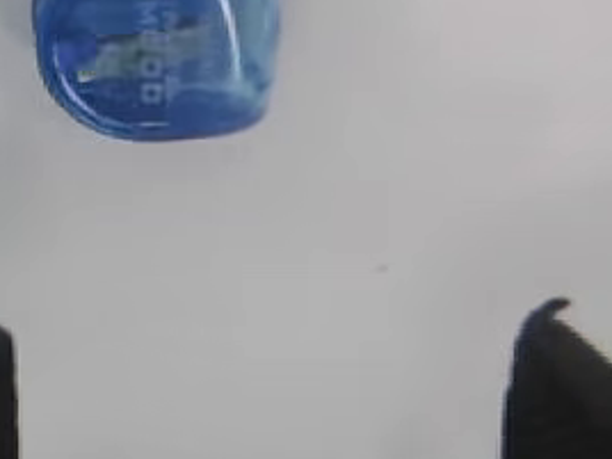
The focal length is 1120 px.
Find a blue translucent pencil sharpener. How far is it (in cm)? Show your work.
Position in the image: (154, 1)
Opposite edges: (36, 31), (277, 20)
Apparent size = √((277 - 36)² + (31 - 20)²) = 241 px
Real size ≈ 3.8 cm
Depth = focal length · real size / apparent size = 1120 · 3.8 / 241 = 17.7 cm
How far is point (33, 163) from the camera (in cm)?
20.1
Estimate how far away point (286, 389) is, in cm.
23.6
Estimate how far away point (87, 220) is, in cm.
20.8
